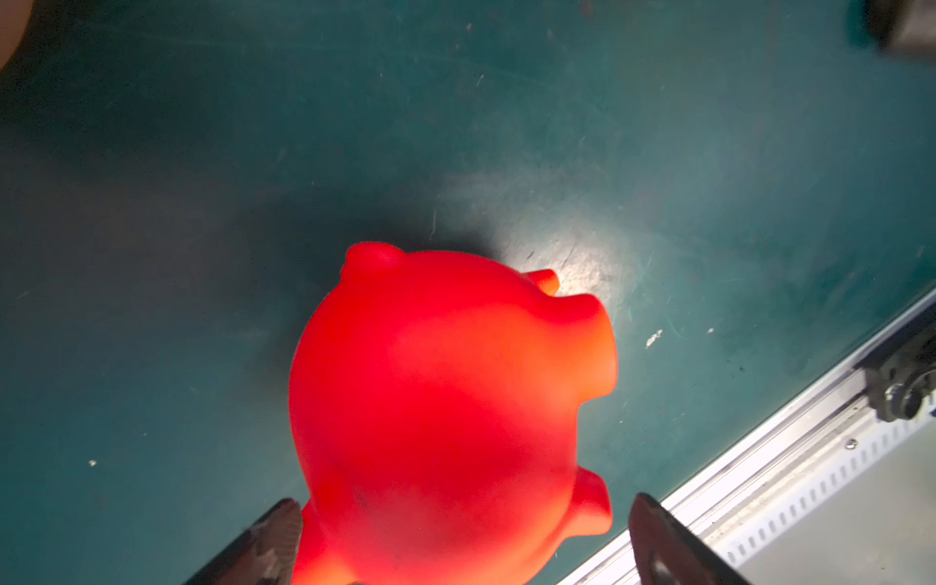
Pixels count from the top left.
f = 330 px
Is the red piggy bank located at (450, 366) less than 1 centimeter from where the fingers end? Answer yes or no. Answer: no
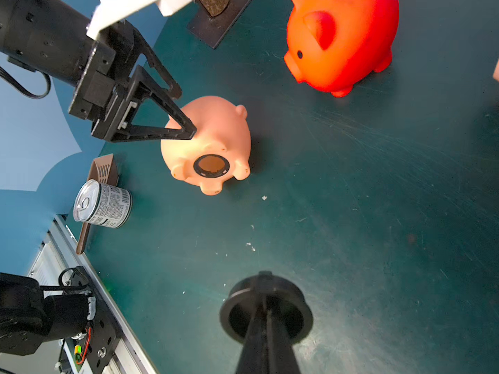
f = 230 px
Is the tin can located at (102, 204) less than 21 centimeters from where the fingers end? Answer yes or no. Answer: no
